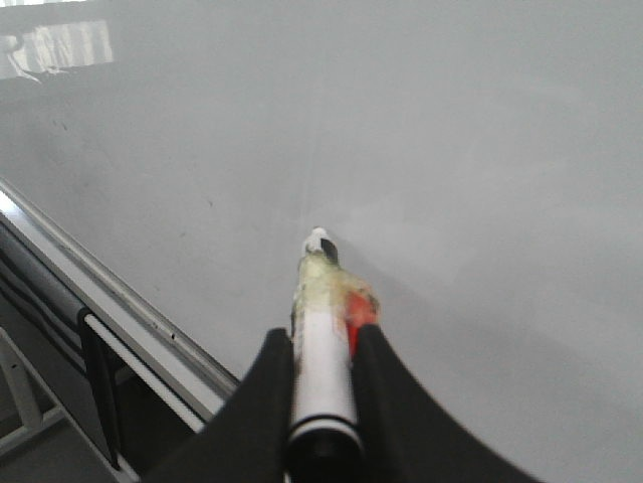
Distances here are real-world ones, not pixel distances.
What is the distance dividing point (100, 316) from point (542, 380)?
0.416 meters

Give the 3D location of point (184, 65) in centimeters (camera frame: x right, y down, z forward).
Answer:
(-7.4, -8.6, 25.9)

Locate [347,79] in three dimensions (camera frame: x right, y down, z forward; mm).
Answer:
(8, -59, 192)

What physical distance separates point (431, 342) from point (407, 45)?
0.119 metres

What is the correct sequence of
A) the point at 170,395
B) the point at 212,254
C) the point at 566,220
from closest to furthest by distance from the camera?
the point at 566,220, the point at 212,254, the point at 170,395

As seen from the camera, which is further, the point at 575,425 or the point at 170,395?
the point at 170,395

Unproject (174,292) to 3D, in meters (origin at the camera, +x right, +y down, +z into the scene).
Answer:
(-0.109, 0.044, 0.356)

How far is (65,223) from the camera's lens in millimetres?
465

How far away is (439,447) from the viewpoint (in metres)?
0.068

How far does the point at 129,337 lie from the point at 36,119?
20.4 cm

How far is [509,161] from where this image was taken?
0.163 m

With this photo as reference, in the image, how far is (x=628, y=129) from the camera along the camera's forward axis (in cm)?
14.0

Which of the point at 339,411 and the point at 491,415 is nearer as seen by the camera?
the point at 339,411

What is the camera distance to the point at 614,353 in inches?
6.43

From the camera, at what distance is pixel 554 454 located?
0.618ft

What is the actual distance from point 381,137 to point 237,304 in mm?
157

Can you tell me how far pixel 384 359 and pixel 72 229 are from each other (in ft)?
1.438

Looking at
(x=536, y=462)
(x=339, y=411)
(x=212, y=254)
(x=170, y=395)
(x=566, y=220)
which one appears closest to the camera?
(x=339, y=411)

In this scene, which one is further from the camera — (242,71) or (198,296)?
(198,296)

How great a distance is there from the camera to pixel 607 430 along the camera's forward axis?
17.2 centimetres

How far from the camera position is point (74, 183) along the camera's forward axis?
0.416 m

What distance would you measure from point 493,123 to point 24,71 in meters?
0.405

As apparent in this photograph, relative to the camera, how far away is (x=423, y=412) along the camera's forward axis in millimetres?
78
